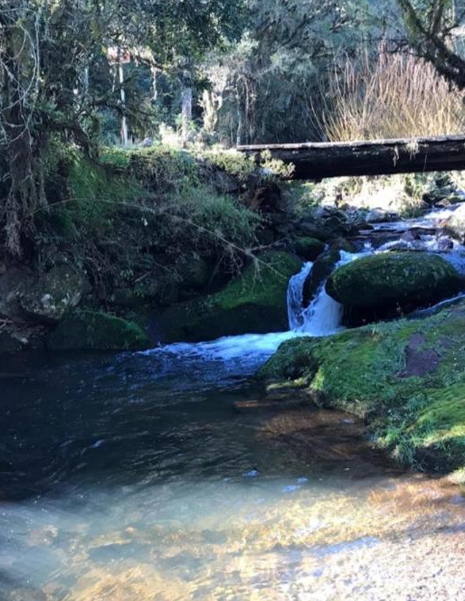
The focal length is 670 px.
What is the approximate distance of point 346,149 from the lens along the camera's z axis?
39.6ft

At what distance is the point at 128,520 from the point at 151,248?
7049 millimetres

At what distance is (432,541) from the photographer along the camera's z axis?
4.26 m

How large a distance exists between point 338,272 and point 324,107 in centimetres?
992

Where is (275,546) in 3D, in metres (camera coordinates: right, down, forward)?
(0.28, 1.60, 4.33)

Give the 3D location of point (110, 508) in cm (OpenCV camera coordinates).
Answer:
(-92, 158, 502)

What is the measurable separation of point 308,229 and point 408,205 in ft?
12.9

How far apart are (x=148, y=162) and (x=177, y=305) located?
8.35 feet

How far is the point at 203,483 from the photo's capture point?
5328mm

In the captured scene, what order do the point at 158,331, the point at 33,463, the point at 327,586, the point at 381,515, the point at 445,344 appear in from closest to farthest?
the point at 327,586 → the point at 381,515 → the point at 33,463 → the point at 445,344 → the point at 158,331

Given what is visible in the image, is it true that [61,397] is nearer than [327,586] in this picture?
No

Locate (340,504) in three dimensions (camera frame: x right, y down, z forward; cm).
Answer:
(78, 148, 484)

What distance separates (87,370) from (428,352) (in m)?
4.37

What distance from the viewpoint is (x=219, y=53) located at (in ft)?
38.0

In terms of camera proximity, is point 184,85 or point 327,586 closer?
point 327,586

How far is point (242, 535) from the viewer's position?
4492 millimetres

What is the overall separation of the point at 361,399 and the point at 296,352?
63.7 inches

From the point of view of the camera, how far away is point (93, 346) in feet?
32.5

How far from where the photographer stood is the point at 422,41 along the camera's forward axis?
10.9 meters

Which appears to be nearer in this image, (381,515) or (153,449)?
(381,515)

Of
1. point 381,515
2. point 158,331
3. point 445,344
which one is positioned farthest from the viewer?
point 158,331

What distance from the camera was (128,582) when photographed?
4014 mm

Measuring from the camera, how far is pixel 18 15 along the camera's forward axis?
7750mm
